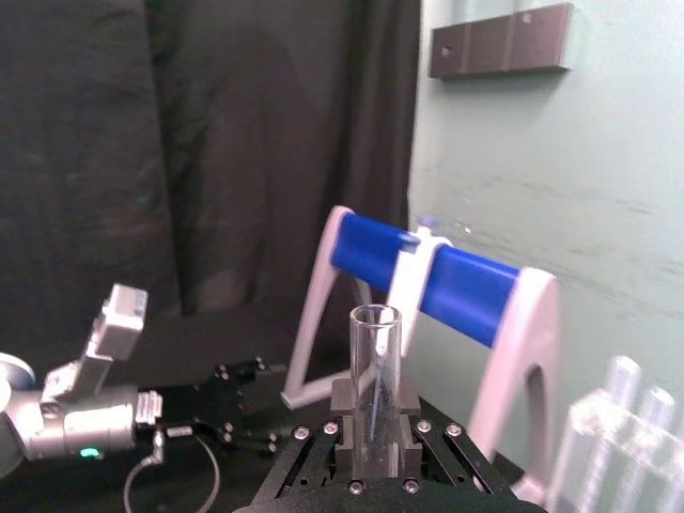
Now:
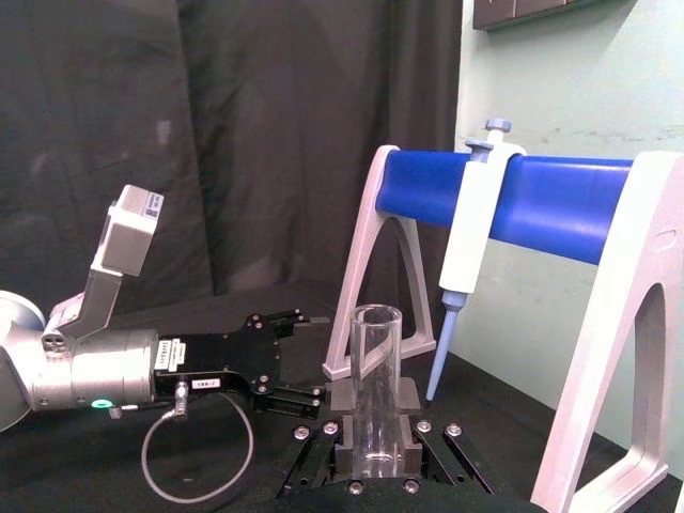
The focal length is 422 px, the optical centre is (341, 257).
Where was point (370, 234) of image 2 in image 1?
[325, 285]
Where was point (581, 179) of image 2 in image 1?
[486, 278]
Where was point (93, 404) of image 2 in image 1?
[82, 453]
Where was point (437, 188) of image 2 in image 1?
[381, 257]
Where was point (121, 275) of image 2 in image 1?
[111, 359]
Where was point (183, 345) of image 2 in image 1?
[159, 398]
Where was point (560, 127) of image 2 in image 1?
[501, 175]
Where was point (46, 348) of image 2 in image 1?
[43, 412]
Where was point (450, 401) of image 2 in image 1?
hidden
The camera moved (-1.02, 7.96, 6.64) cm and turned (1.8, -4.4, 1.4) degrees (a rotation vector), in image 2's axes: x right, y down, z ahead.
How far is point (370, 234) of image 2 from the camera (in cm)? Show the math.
Same point in image 1: (325, 285)
Lens distortion: small
Corrected for the turn = (325, 285) rotated by (-1.8, 4.4, -1.4) degrees = (358, 298)
Disparity in y = 298 - 234 = 64 px
Pixels from centre = 298 - 257 = 41 px
Depth = (focal length * move down - pixels from centre * move ahead) / disparity = (422 * 7.96 - 41 * 6.64) / 64 = (3359.12 - 272.24) / 64 = 3086.88 / 64 = 48.2 cm
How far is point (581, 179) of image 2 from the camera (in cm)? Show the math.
Same point in image 1: (486, 278)
Lens distortion: small
Corrected for the turn = (486, 278) rotated by (-1.8, 4.4, -1.4) degrees = (524, 288)
Disparity in y = 288 - 179 = 109 px
Pixels from centre = 288 - 257 = 31 px
Depth = (focal length * move down - pixels from centre * move ahead) / disparity = (422 * 7.96 - 31 * 6.64) / 109 = (3359.12 - 205.84) / 109 = 3153.28 / 109 = 28.9 cm
